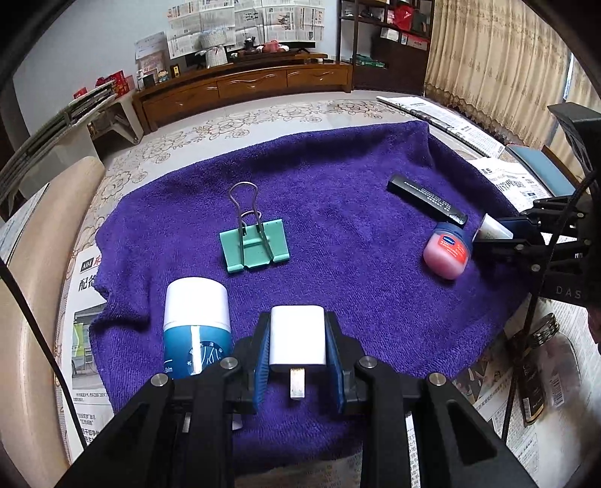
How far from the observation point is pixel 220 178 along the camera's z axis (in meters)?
0.18

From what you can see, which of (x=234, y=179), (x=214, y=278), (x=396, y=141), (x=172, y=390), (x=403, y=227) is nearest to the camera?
(x=172, y=390)

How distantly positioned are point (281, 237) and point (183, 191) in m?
0.10

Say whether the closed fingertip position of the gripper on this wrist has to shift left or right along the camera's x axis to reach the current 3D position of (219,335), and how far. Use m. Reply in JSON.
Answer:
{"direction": "left", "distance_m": 0.034}

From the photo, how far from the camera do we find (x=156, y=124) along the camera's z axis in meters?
1.35

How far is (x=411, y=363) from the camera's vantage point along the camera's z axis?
0.11 m

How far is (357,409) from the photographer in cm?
6.2

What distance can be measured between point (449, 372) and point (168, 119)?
2068 millimetres

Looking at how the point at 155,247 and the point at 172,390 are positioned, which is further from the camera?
the point at 155,247

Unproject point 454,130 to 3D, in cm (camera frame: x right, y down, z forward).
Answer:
(28.8, -23.9, 29.9)

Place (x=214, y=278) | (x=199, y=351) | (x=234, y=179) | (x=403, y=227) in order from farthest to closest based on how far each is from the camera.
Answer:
(x=234, y=179)
(x=403, y=227)
(x=214, y=278)
(x=199, y=351)

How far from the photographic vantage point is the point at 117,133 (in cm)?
114.5

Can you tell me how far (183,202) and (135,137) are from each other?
5.982ft

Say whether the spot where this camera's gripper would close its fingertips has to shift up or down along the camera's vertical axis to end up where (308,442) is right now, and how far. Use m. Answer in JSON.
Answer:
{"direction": "down", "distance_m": 0.053}

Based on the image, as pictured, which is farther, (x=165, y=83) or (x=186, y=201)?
(x=165, y=83)

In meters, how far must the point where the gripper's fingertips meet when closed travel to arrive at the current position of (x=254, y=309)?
0.03

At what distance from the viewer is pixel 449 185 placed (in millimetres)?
201

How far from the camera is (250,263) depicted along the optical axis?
0.475 ft

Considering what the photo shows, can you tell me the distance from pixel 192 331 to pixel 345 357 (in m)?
0.07

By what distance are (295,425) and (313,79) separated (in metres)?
2.15

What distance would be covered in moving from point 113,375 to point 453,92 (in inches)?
115.73

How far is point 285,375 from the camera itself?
0.363ft

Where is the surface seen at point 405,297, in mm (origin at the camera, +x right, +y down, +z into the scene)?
(69, 23, 135)

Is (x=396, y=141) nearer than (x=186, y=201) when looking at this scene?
No

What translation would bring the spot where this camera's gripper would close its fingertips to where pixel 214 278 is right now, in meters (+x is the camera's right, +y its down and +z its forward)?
(-0.054, -0.024, 0.015)

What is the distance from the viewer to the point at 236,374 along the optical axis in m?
0.07

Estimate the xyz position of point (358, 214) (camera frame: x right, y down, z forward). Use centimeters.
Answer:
(4.9, -3.7, 17.4)
